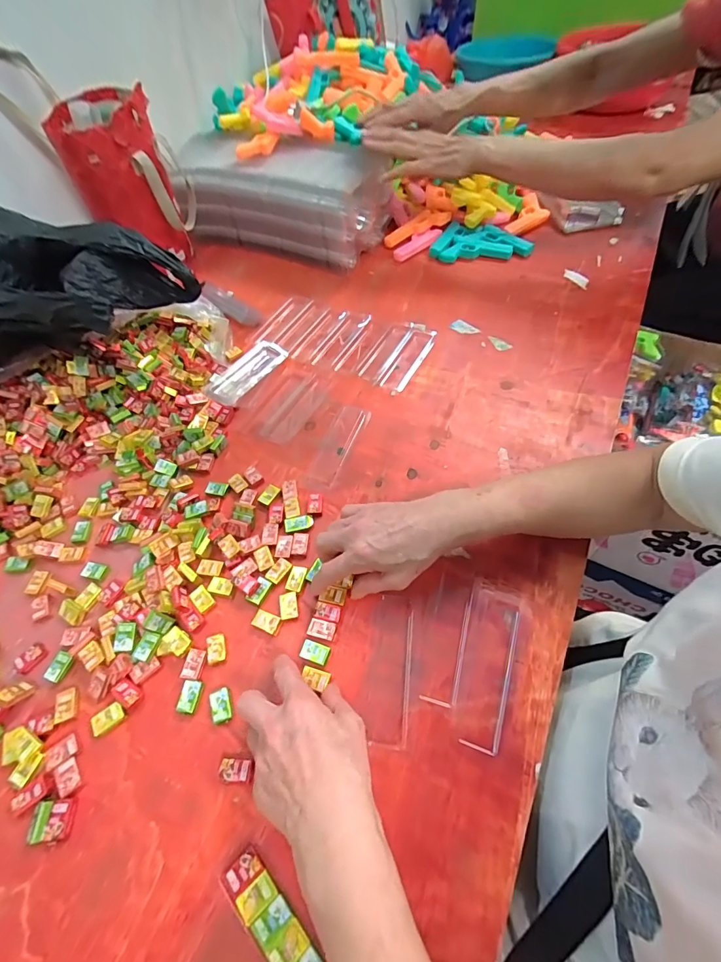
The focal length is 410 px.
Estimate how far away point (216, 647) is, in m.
0.382
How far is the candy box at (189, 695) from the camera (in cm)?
36.2
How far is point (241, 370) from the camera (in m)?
0.576
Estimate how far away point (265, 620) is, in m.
0.391
